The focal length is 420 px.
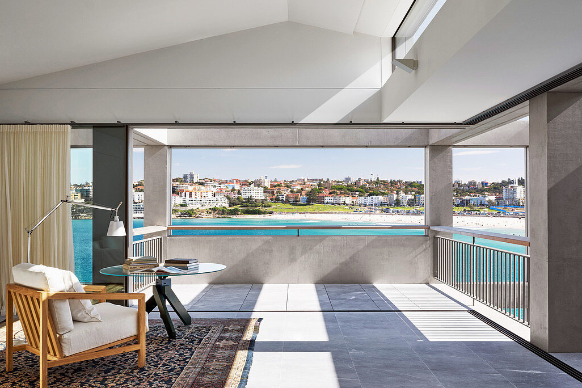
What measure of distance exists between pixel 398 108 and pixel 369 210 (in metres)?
3.28

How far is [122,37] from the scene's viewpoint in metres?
4.48

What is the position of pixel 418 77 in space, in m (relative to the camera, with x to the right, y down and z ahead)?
(1.15, -1.05, 3.74)

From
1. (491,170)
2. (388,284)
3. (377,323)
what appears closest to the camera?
(377,323)

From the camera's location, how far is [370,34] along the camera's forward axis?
500 centimetres

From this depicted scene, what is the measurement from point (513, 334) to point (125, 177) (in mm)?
4587

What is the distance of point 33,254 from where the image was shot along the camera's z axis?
194 inches

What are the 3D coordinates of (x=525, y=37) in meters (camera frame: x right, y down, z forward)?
(1.40, -0.93, 2.46)

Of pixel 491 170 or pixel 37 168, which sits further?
pixel 491 170

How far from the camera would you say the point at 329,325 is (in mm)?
4414

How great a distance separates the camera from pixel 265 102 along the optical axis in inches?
198

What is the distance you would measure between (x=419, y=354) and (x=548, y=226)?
1.57 metres

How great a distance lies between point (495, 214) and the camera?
7.24 metres

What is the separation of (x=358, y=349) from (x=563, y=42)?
9.16ft

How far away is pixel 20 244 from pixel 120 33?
273cm

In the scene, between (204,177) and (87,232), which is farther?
(204,177)

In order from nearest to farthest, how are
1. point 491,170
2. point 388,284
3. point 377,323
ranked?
point 377,323 < point 388,284 < point 491,170

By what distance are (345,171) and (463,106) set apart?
11.5 ft

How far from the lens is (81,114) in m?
5.02

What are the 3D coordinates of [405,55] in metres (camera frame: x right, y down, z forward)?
(1.15, -1.38, 4.15)

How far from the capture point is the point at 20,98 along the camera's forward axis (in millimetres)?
5015

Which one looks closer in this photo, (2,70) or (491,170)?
(2,70)

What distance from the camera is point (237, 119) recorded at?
505cm
